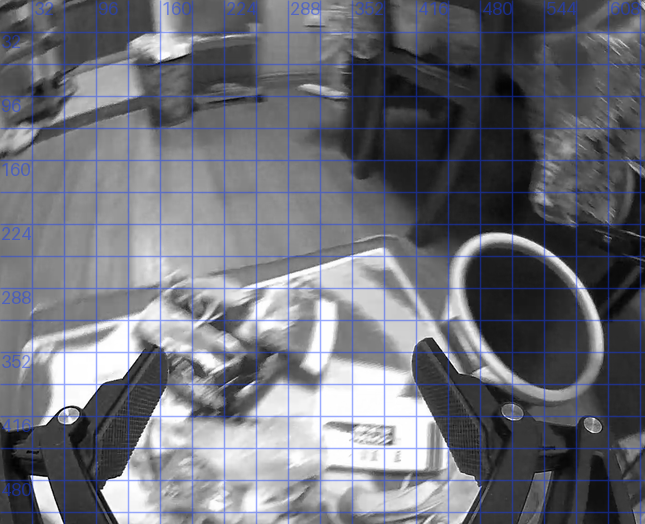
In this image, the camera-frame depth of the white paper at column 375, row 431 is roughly 25.7 centimeters.
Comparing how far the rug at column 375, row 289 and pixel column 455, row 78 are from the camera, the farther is pixel column 455, row 78.
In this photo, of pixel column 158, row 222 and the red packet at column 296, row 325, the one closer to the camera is the red packet at column 296, row 325.
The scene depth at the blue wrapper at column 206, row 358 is 27.1 centimeters.
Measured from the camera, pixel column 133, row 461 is 21.9 centimeters away.
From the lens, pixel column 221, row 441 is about 19.7 centimeters away.
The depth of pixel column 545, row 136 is 43.9 centimeters.
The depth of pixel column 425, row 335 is 34.6 centimeters.
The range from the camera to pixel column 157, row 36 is 95.7 centimeters.
